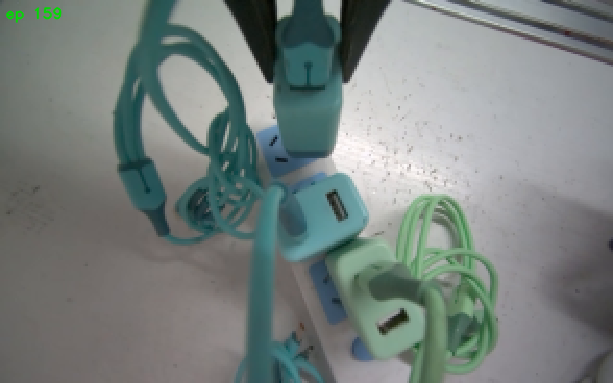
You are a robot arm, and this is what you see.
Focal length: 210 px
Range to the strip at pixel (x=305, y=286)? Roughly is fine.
131 millimetres
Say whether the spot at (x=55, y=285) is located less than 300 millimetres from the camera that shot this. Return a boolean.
true
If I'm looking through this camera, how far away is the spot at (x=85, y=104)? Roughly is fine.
184 millimetres
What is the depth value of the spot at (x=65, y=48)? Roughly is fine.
195 millimetres
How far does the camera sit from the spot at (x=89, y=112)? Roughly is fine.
182 millimetres
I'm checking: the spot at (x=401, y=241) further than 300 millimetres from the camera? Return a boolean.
false
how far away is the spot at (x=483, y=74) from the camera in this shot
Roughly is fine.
188 millimetres
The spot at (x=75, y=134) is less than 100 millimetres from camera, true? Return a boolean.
false
